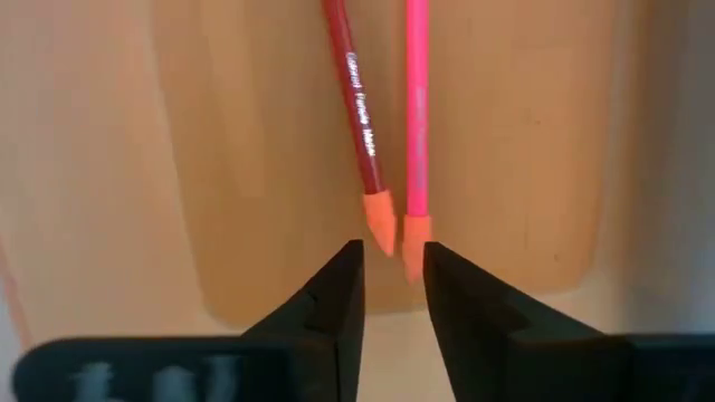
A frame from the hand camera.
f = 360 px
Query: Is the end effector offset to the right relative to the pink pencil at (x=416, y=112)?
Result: No
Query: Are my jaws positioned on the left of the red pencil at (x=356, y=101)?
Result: No
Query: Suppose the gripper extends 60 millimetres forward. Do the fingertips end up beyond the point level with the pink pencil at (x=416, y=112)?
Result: Yes
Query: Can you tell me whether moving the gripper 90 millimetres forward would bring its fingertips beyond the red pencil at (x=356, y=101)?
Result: Yes
